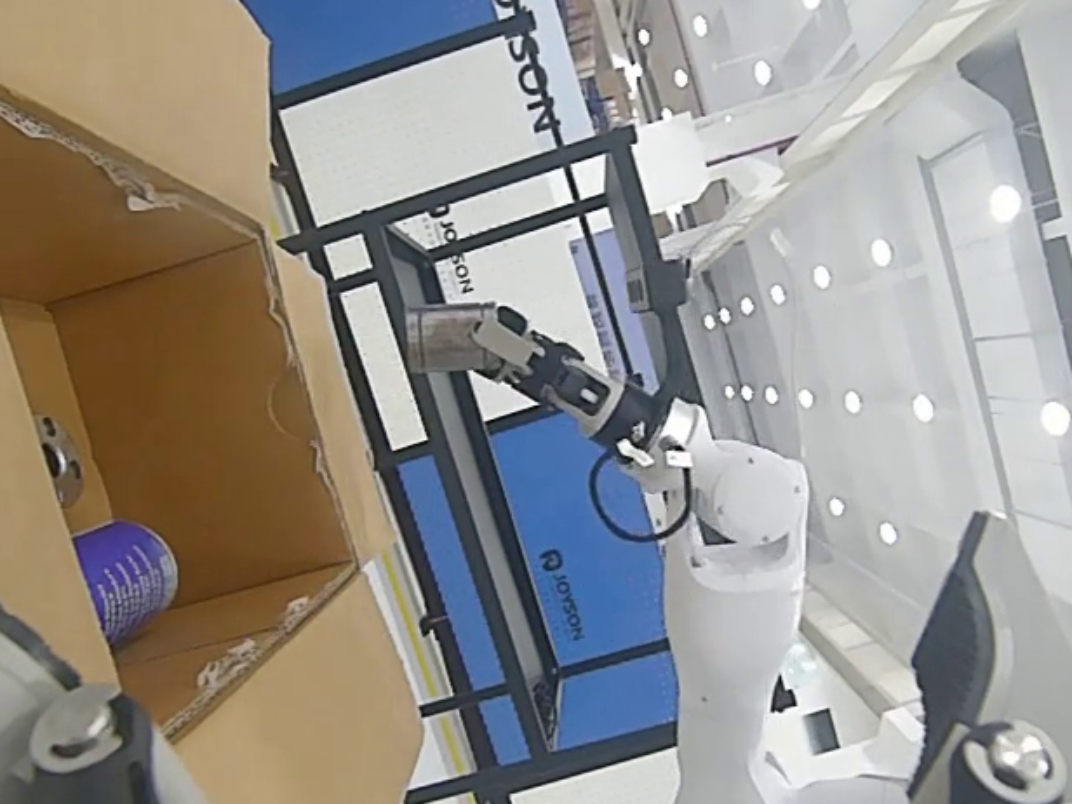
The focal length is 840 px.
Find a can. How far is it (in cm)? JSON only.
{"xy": [129, 566], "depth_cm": 44.2}
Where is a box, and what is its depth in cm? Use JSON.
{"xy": [28, 221], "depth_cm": 40.1}
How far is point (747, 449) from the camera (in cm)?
65.3
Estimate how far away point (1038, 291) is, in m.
4.161
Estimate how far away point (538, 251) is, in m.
3.259
